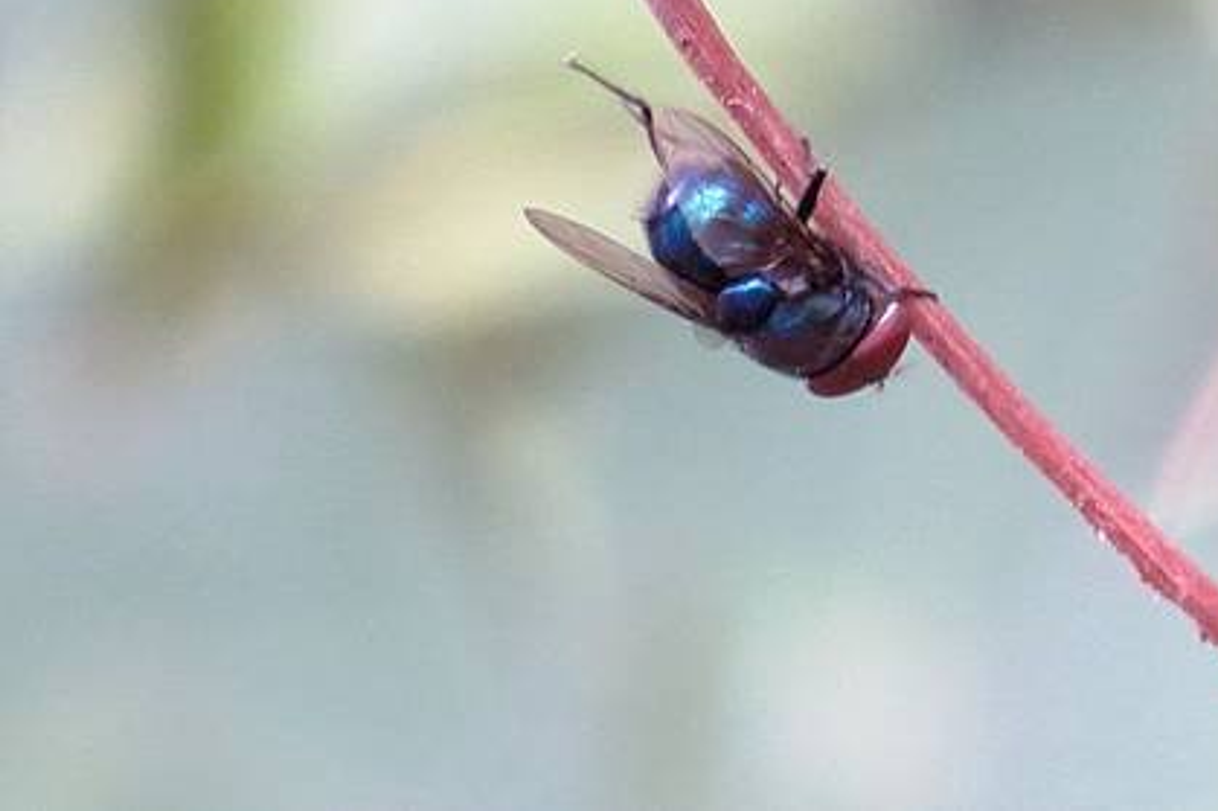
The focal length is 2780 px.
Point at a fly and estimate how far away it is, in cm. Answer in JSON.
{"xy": [742, 260], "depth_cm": 8.2}
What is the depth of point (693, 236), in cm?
8.2
